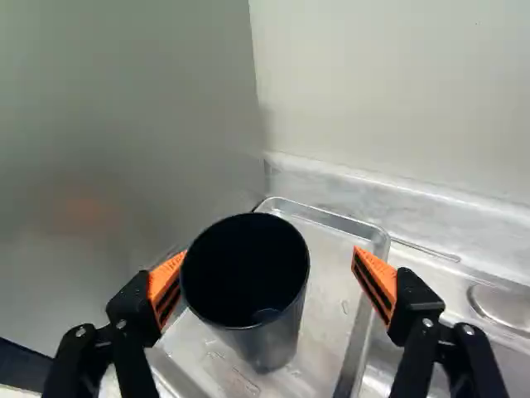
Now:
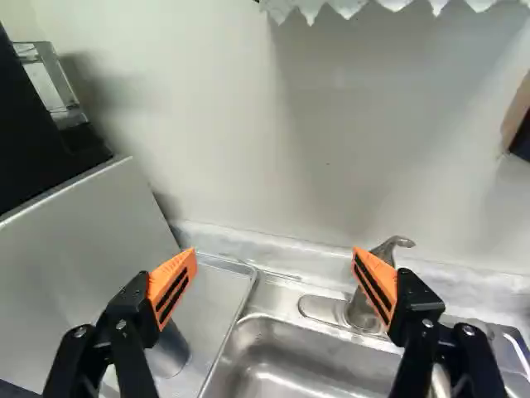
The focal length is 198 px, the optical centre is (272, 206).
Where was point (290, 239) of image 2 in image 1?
[461, 190]
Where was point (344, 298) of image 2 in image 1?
out of view
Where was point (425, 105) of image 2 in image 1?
out of view
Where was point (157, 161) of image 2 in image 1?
[263, 41]
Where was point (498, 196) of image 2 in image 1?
out of view
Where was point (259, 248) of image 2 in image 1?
[397, 200]
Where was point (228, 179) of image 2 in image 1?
[387, 66]
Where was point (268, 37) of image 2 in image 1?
out of view
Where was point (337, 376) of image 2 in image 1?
out of view
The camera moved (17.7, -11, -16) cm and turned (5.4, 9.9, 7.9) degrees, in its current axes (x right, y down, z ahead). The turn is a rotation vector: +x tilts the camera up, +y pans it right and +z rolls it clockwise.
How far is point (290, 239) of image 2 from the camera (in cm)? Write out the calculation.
Match in image 1: (461, 190)
Lens distortion: small
Corrected for the turn = (461, 190) rotated by (-5.4, -9.9, -7.9) degrees = (401, 189)
Parallax in x = 401 - 290 = 111 px
Pixels from centre = 401 - 272 = 129 px
Depth = (focal length × move right - pixels from centre × move ahead) / parallax = (198 × 17.7 - 129 × (-16)) / 111 = (3504.6 - (-2064)) / 111 = 5568.6 / 111 = 50.2 cm
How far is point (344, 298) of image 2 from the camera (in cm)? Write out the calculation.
Match in image 1: out of view, so can't triangulate
Depth by eye ≈ 45.6 cm
